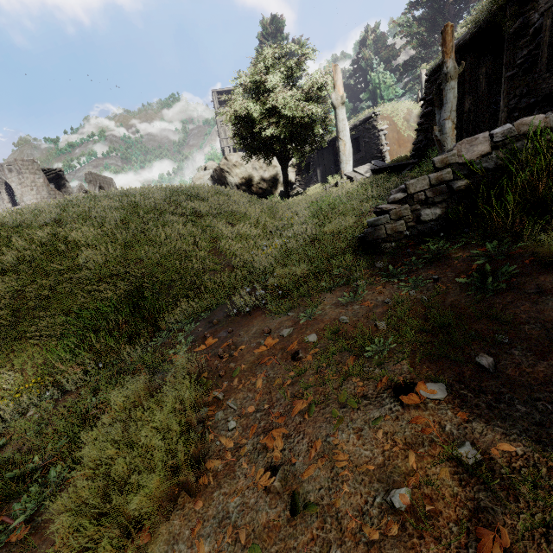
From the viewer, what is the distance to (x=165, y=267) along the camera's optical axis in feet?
15.2

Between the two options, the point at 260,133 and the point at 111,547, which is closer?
the point at 111,547

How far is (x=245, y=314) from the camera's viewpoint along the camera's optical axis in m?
3.22

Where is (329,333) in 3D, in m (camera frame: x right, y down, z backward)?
(0.39, 0.43, -2.05)

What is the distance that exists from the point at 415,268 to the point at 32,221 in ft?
24.3

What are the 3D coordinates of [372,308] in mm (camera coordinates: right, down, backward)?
(792, 259, -2273)

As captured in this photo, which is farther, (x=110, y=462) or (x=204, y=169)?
(x=204, y=169)

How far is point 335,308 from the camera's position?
2.51m

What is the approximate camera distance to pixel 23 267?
5082 mm

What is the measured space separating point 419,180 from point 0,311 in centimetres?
713

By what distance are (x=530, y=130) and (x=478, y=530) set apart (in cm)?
293

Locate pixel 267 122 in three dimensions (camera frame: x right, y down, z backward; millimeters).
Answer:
(-442, -7513, -13469)

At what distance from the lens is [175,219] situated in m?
6.10

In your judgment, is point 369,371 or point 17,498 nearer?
point 369,371

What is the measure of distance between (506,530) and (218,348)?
89.0 inches

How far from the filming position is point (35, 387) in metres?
3.85

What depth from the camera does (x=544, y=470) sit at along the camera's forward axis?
38.4 inches

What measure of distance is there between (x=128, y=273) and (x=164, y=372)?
2692 mm

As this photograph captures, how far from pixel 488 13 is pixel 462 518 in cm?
875

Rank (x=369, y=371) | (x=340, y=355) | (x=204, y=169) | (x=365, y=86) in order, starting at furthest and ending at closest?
(x=365, y=86) → (x=204, y=169) → (x=340, y=355) → (x=369, y=371)

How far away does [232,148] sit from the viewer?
32344 mm

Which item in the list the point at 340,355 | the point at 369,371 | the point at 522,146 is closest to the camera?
the point at 369,371

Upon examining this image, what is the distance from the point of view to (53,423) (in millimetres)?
2770
